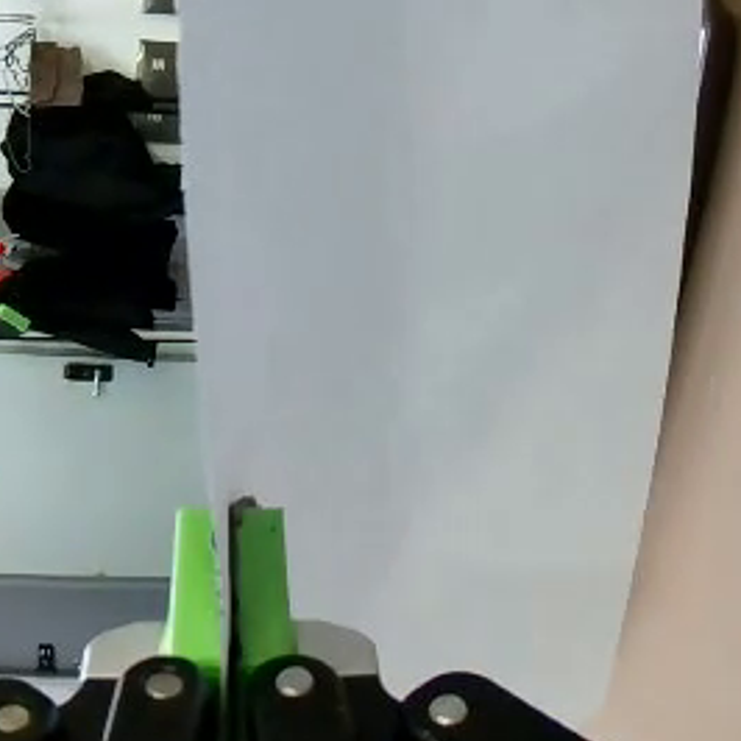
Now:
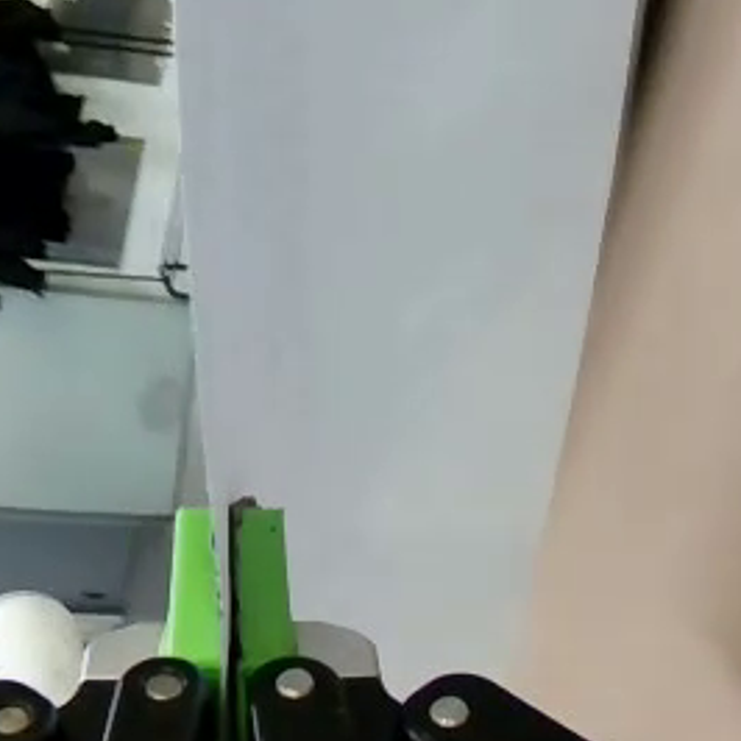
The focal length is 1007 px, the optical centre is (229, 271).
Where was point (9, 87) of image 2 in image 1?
[105, 161]
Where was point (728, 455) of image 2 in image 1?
out of view
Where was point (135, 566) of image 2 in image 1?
hidden
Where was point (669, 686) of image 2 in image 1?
out of view
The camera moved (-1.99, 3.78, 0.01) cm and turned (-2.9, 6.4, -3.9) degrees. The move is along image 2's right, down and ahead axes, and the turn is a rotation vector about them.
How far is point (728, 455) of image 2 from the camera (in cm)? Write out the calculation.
Same point in image 1: out of view, so can't triangulate
Estimated depth ≈ 36.6 cm
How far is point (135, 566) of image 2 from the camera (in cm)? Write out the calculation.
Same point in image 1: hidden, so can't triangulate
Estimated depth ≈ 505.6 cm
